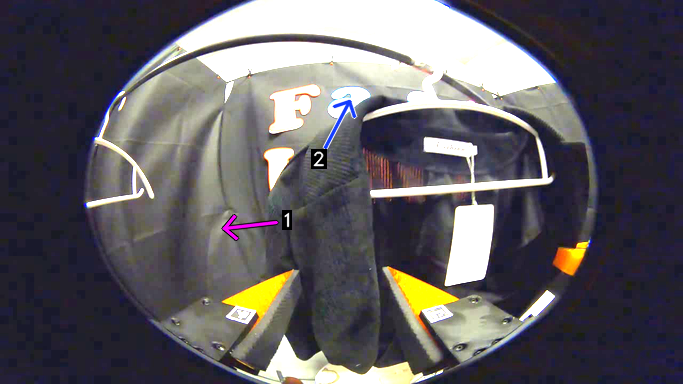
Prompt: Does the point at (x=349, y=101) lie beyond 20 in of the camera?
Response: Yes.

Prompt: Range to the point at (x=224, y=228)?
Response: Its depth is about 29.7 in.

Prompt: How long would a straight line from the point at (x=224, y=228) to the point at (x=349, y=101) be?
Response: Around 41.4 in, point to point.

